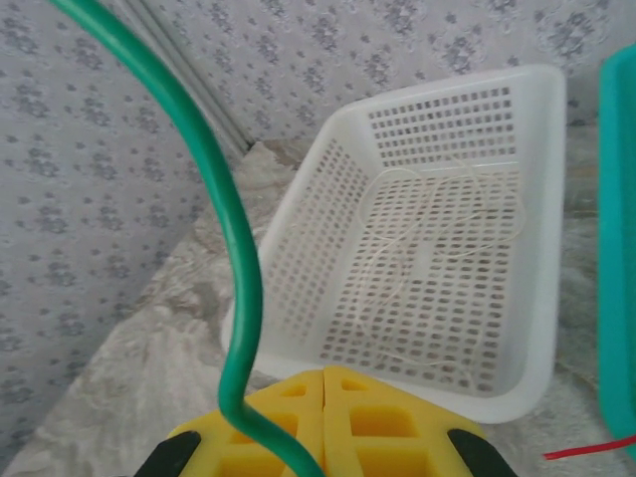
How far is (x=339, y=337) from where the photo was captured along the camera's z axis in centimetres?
41.4

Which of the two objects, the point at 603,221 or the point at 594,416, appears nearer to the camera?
the point at 603,221

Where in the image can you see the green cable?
(232, 249)

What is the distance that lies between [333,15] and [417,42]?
0.118 m

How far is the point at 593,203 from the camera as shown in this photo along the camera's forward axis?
14.98 inches

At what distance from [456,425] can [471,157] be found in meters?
0.454

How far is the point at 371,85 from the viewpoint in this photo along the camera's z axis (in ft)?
1.881

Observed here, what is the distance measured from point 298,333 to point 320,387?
1.113ft

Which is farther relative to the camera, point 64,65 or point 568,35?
point 64,65

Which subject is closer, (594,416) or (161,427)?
(594,416)

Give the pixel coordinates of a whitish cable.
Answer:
(460, 220)

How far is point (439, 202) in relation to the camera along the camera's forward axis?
464mm

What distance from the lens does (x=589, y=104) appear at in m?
0.443

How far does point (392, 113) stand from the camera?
1.574 feet

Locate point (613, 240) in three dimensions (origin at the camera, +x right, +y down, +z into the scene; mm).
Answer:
(187, 1, 246)

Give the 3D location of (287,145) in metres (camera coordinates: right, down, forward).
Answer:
(-0.056, -0.174, 0.734)

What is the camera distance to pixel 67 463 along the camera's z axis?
0.491 metres

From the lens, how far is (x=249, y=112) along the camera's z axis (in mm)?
772

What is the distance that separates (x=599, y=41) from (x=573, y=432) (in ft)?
1.215
